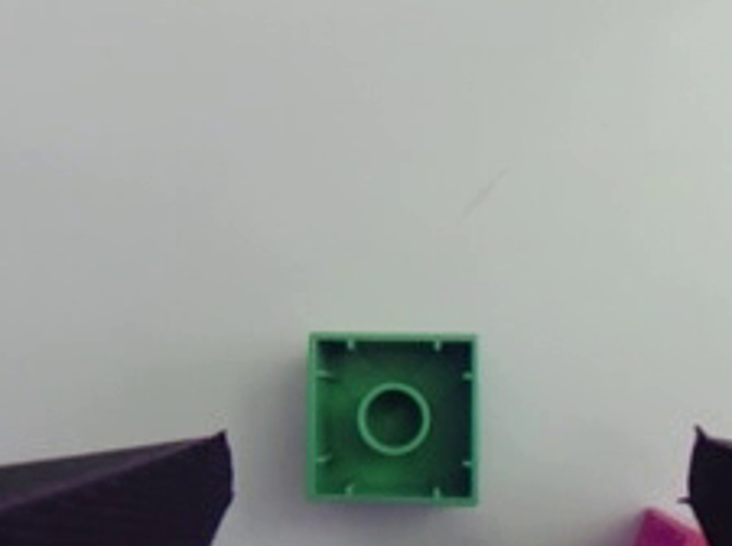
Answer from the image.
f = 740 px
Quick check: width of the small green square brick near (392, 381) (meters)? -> Width-wise, the small green square brick near (392, 381) comes in at 0.031 meters.
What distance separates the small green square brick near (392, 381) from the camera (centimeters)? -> Along the camera's viewing axis, the small green square brick near (392, 381) is 13.9 centimeters out.
